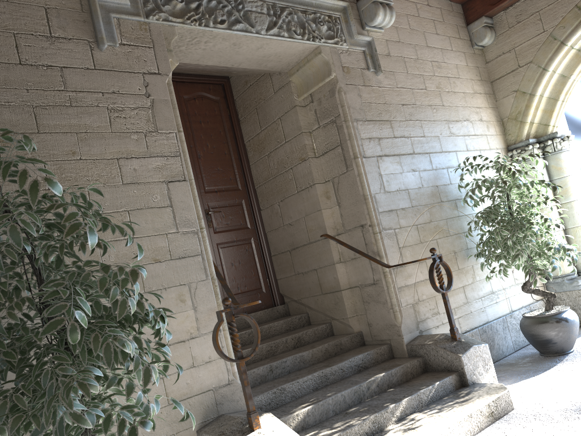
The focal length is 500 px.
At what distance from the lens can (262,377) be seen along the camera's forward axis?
3.15 meters

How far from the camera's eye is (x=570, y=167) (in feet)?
14.9

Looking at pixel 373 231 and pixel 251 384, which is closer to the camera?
pixel 251 384

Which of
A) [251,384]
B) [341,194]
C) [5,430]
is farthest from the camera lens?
[341,194]

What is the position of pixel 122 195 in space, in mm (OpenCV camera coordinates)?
(-824, -228, 2469)

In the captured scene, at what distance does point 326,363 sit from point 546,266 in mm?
1787

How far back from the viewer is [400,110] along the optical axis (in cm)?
390

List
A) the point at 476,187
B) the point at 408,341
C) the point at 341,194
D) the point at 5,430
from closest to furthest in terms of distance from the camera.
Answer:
the point at 5,430 → the point at 408,341 → the point at 341,194 → the point at 476,187

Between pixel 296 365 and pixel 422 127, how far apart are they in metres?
2.12

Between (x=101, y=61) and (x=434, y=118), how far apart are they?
105 inches

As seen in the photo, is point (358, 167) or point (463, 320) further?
point (463, 320)

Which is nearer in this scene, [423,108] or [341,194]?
[341,194]

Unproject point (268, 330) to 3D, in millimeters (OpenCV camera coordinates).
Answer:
(-166, 679, 3826)

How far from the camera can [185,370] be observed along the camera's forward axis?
2.47 meters

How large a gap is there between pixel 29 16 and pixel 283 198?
219cm

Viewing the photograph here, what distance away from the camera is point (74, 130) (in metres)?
2.40

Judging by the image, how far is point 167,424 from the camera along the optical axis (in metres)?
2.37

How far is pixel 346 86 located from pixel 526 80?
2.00 m

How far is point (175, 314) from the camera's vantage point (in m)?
2.50

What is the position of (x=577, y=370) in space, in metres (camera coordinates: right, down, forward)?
(1.84, 0.83, 3.22)

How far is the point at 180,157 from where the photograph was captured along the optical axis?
270 cm

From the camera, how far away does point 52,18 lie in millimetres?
2445

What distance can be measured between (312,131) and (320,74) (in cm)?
42
